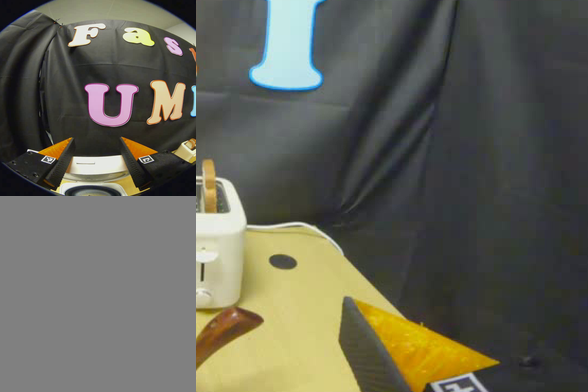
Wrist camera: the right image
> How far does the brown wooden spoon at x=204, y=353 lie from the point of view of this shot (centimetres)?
23.0 centimetres.
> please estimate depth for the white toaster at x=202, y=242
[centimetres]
39.9 centimetres.
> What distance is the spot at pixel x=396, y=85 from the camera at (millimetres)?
914 millimetres.
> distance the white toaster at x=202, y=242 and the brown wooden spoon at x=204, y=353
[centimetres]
21.5 centimetres.
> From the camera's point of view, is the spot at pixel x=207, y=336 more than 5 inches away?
Yes.
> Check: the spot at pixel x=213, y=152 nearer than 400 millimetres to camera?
No.
